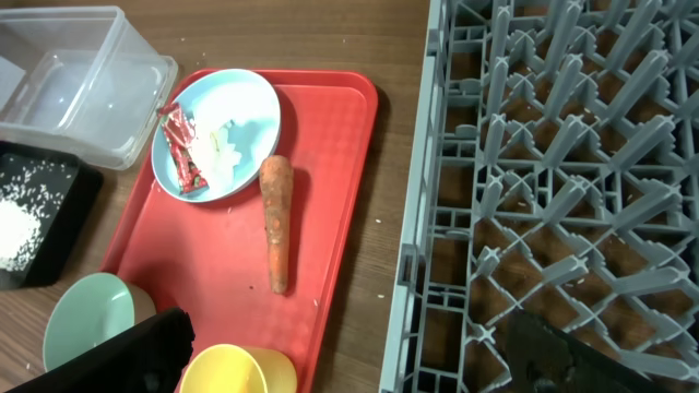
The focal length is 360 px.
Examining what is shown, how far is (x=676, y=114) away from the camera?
1.004 feet

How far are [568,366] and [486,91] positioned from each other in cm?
34.0

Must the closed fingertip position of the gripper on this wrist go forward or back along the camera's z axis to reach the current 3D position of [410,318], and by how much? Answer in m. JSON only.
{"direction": "forward", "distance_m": 0.150}

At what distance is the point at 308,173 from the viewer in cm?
40.4

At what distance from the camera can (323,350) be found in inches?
13.27

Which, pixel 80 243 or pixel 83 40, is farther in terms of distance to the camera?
pixel 83 40

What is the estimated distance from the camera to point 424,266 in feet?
1.071

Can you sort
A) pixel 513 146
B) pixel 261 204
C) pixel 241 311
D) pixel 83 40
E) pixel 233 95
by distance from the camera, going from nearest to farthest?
pixel 513 146 < pixel 241 311 < pixel 261 204 < pixel 233 95 < pixel 83 40

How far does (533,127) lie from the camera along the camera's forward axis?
0.336 m

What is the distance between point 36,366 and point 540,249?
0.580 metres

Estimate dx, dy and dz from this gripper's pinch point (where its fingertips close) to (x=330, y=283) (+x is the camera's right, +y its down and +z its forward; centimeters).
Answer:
(-1.5, 5.0, 24.8)

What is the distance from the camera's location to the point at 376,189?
0.377m

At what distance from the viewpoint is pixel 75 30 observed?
1.686 feet

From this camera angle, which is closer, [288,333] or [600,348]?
[600,348]

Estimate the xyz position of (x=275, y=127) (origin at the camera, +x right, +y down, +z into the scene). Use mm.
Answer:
(-83, -82, 422)

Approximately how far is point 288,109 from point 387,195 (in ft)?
0.563

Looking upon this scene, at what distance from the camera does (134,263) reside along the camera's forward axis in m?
0.430

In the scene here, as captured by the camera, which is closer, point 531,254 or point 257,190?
point 531,254

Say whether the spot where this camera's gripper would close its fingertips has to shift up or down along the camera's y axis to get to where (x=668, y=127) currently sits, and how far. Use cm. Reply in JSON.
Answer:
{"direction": "up", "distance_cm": 8.1}

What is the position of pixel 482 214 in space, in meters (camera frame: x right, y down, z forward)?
(0.122, 0.017, 0.317)

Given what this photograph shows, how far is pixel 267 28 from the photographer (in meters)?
0.506

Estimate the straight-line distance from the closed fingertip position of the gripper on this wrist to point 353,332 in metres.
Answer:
0.259

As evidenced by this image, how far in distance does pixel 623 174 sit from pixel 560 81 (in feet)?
0.326

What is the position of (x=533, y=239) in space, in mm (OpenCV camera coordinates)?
(168, 39, 315)

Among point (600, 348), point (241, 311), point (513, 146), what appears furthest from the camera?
point (241, 311)

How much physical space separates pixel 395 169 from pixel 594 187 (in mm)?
178

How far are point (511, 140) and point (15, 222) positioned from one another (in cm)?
67.1
